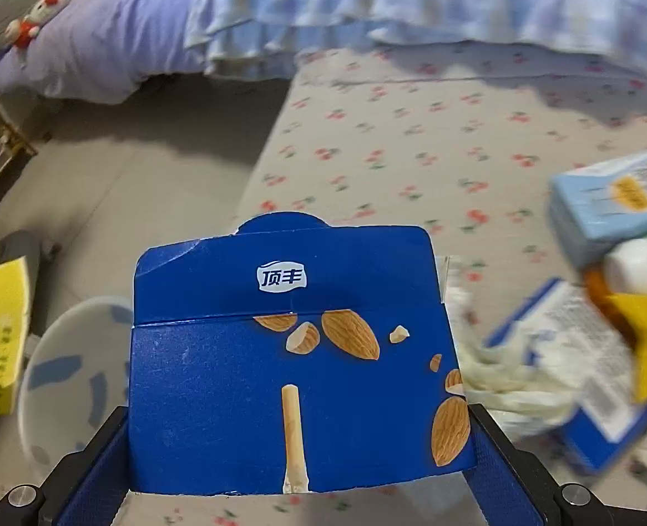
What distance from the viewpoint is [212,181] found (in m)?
0.802

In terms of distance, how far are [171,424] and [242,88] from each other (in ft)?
3.208

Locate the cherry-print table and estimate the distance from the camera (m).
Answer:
(383, 151), 0.288 m

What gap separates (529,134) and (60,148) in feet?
5.020

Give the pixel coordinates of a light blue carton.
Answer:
(626, 200)

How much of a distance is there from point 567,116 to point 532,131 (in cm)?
4.1

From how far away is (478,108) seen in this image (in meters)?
0.284

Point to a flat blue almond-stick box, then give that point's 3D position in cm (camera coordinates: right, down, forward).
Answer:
(293, 361), at (-0.7, 2.5, 9.6)

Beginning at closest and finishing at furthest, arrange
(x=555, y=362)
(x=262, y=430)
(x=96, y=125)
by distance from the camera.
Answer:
(x=262, y=430)
(x=555, y=362)
(x=96, y=125)

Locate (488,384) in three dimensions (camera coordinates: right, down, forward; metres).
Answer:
(0.080, 0.057, 0.169)

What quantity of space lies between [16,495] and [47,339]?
324mm

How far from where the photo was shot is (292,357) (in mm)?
96

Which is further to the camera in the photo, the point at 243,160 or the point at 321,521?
the point at 243,160

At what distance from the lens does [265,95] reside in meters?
0.899

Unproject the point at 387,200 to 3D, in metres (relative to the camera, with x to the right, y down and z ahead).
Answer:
(0.044, -0.044, 0.266)

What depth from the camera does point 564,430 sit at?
0.492 ft

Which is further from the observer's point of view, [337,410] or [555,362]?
[555,362]

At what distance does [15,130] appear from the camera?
3.685 feet

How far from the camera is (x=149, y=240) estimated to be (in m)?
0.776

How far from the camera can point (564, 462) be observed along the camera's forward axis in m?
0.158
